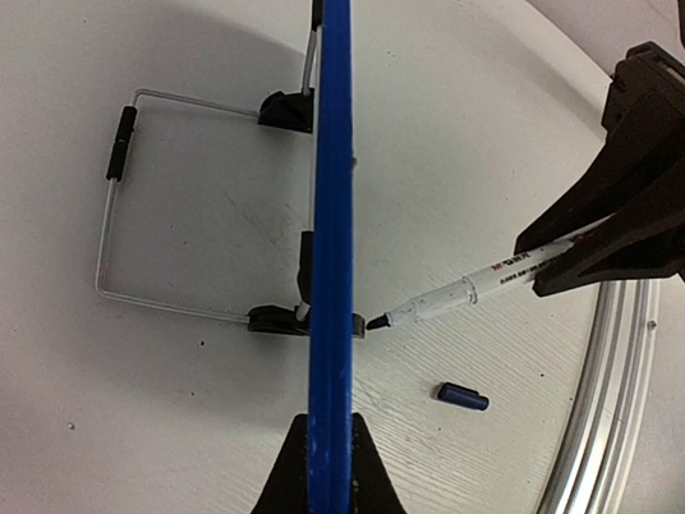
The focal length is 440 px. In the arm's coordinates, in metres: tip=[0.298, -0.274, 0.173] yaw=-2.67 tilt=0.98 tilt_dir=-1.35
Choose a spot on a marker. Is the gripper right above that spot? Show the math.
Marker: pixel (515, 271)
Spot straight below the gripper: (237, 419)
Gap right in the image ≈ 0.062 m
Gap up in the image ≈ 0.045 m
Image right, in the arm's axes = (cos(yaw), sin(yaw)) = (cos(-2.67), sin(-2.67)) = (-0.891, -0.454)
Image up, in the arm's axes = (-sin(yaw), cos(yaw)) = (0.454, -0.891)
Move = gap right × image right + gap up × image up = 0.062 × (-0.891, -0.454) + 0.045 × (0.454, -0.891) = (-0.035, -0.068) m
Goal = tip + move = (0.298, -0.274) + (-0.035, -0.068) = (0.263, -0.342) m
Distance to move = √((-0.035)² + (-0.068)²) = 0.076 m
Lined up (within 0.02 m)? 0.076 ≥ 0.02, so no
